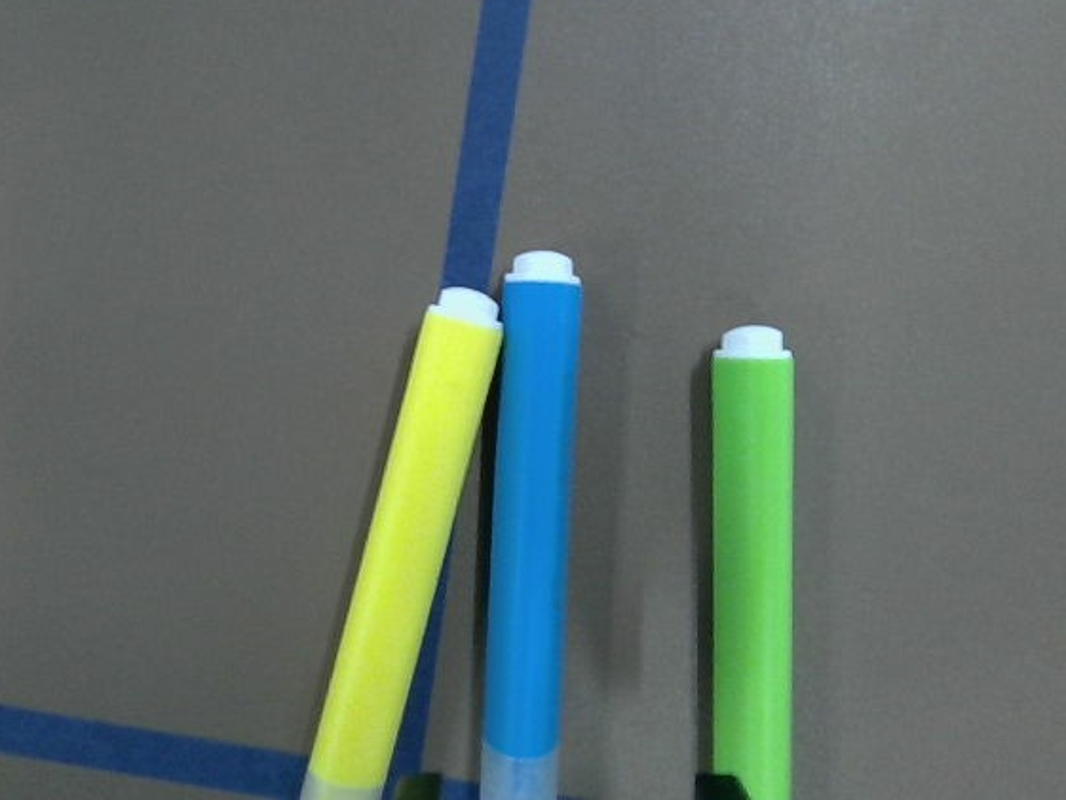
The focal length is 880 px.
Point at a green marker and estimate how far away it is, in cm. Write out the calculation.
Position in the image: (751, 363)
Edge pixels: (715, 562), (791, 562)
Apparent span = 791 − 715 = 76 px
Physical span ≈ 1.4 cm
Depth = focal length × physical span / apparent span = 880 × 1.4 / 76 = 16.2 cm
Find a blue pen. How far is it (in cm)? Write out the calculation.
Position in the image: (519, 770)
Edge pixels: (492, 524), (566, 527)
Apparent span = √((566 − 492)² + (527 − 524)²) = 74 px
Physical span ≈ 1.4 cm
Depth = focal length × physical span / apparent span = 880 × 1.4 / 74 = 16.6 cm
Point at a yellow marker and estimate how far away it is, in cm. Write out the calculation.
Position in the image: (460, 333)
Edge pixels: (368, 539), (441, 558)
Apparent span = √((441 − 368)² + (558 − 539)²) = 75 px
Physical span ≈ 1.4 cm
Depth = focal length × physical span / apparent span = 880 × 1.4 / 75 = 16.4 cm
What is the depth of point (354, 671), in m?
0.164
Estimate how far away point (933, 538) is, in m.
0.176
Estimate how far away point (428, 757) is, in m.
0.176
